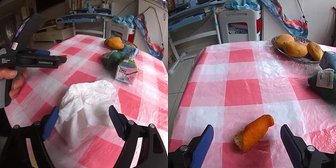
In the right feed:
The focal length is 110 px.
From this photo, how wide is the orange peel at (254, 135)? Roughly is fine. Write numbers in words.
Twenty-two millimetres
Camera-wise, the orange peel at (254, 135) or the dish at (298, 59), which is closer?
The orange peel
